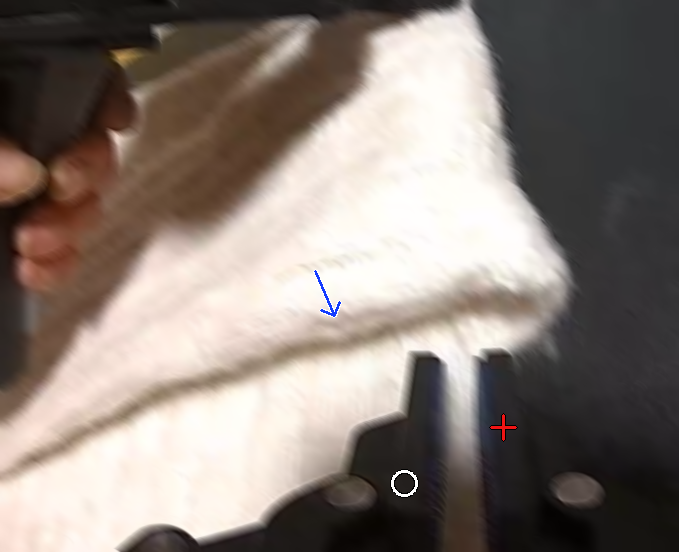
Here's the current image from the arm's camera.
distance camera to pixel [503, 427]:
0.095 m.
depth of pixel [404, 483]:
0.085 m.
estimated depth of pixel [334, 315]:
0.145 m.
